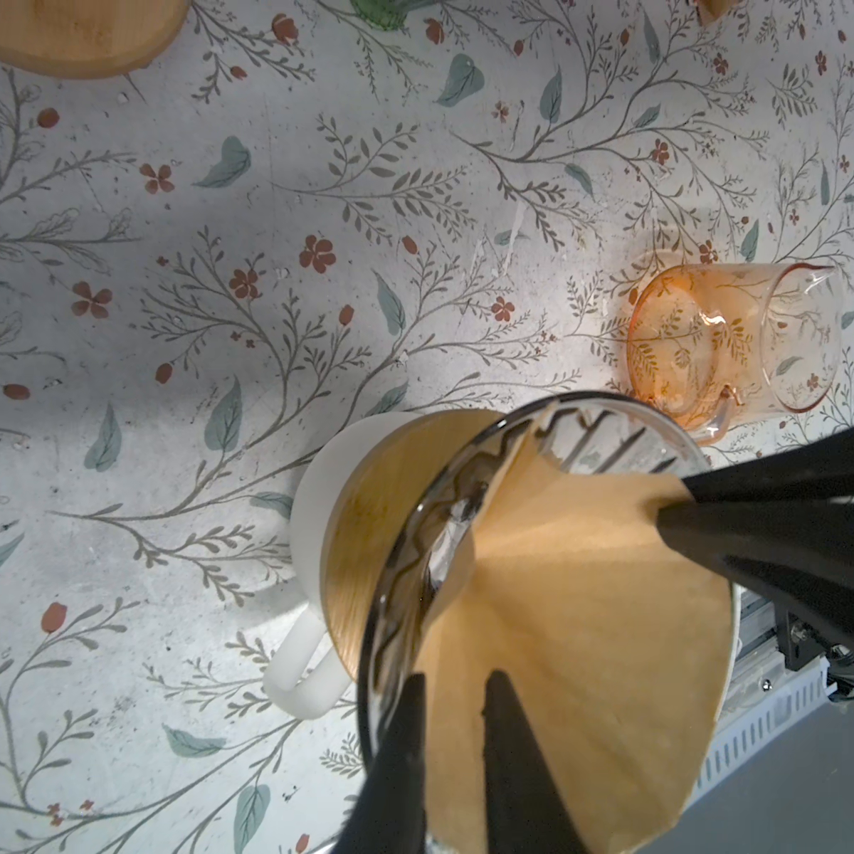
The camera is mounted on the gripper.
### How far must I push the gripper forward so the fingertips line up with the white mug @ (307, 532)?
11.7 cm.

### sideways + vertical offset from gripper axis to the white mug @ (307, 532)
6.6 cm to the left; 5.2 cm down.

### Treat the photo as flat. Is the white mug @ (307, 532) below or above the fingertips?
Above.

